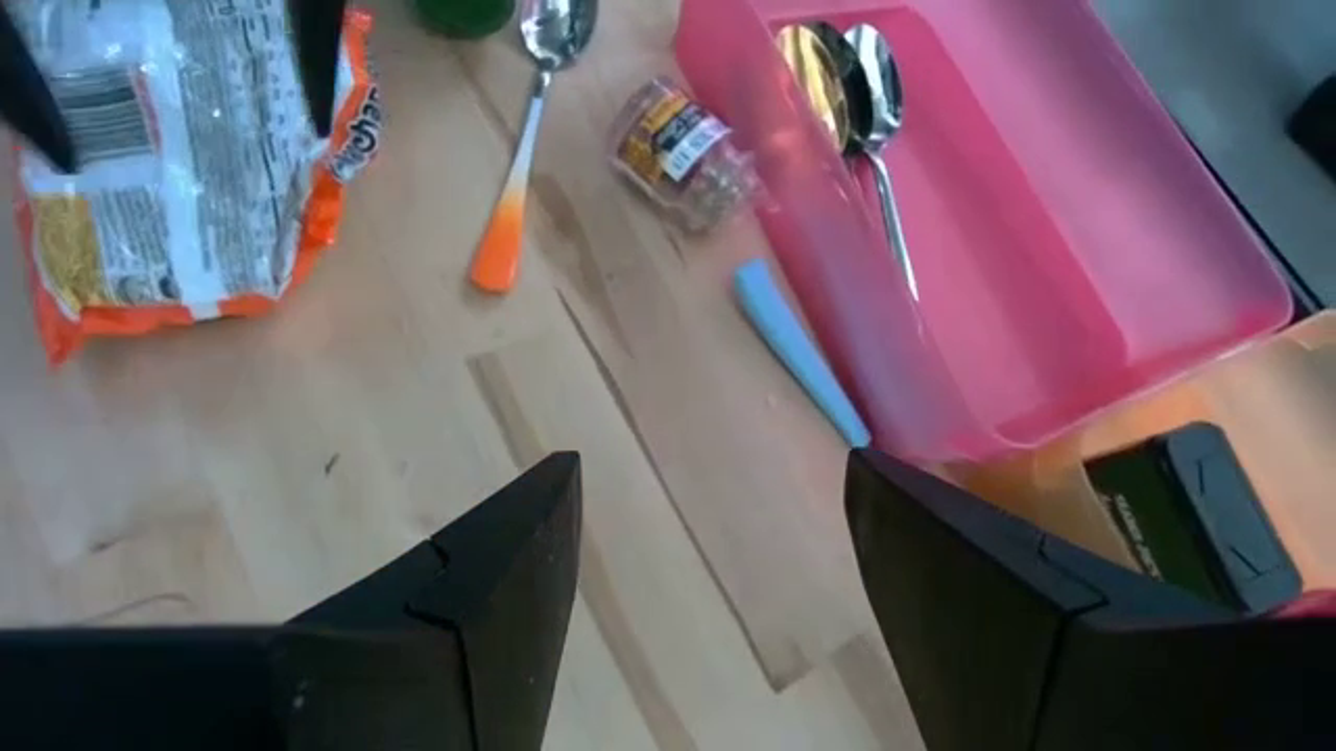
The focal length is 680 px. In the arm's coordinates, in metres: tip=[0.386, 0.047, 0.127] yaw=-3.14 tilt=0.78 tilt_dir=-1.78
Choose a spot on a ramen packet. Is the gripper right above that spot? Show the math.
Ramen packet: pixel (178, 167)
Going straight down, the gripper lands at: (615, 575)
Offset right in the picture ≈ -0.147 m
Offset up in the picture ≈ 0.112 m
Picture right, in the arm's axes = (cos(yaw), sin(yaw)) = (cos(-3.14), sin(-3.14)) = (-1.000, -0.002)
Picture up, in the arm's axes = (-sin(yaw), cos(yaw)) = (0.002, -1.000)
Move = offset right * picture right + offset up * picture up = -0.147 * (-1.000, -0.002) + 0.112 * (0.002, -1.000) = (0.147, -0.112) m
New position = tip + move = (0.386, 0.047) + (0.147, -0.112) = (0.533, -0.065) m
Length of the move = sqrt(0.147^2 + (-0.112)^2) = 0.185 m
Lined up (within 0.02 m)? 0.185 >= 0.02, so no
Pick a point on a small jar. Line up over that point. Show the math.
Small jar: pixel (679, 136)
Going straight down, the gripper lands at: (615, 575)
Offset right in the picture ≈ 0.013 m
Offset up in the picture ≈ 0.158 m
Picture right, in the arm's axes = (cos(yaw), sin(yaw)) = (cos(-3.14), sin(-3.14)) = (-1.000, -0.002)
Picture up, in the arm's axes = (-sin(yaw), cos(yaw)) = (0.002, -1.000)
Move = offset right * picture right + offset up * picture up = 0.013 * (-1.000, -0.002) + 0.158 * (0.002, -1.000) = (-0.013, -0.158) m
New position = tip + move = (0.386, 0.047) + (-0.013, -0.158) = (0.373, -0.111) m
Length of the move = sqrt((-0.013)^2 + (-0.158)^2) = 0.159 m
Lined up before moving (within 0.02 m)? 0.159 >= 0.02, so no
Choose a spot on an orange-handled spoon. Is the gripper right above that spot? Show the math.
Orange-handled spoon: pixel (512, 199)
Going straight down, the gripper lands at: (615, 575)
Offset right in the picture ≈ -0.048 m
Offset up in the picture ≈ 0.143 m
Picture right, in the arm's axes = (cos(yaw), sin(yaw)) = (cos(-3.14), sin(-3.14)) = (-1.000, -0.002)
Picture up, in the arm's axes = (-sin(yaw), cos(yaw)) = (0.002, -1.000)
Move = offset right * picture right + offset up * picture up = -0.048 * (-1.000, -0.002) + 0.143 * (0.002, -1.000) = (0.048, -0.143) m
New position = tip + move = (0.386, 0.047) + (0.048, -0.143) = (0.434, -0.096) m
Length of the move = sqrt(0.048^2 + (-0.143)^2) = 0.151 m
Lined up (within 0.02 m)? 0.151 >= 0.02, so no
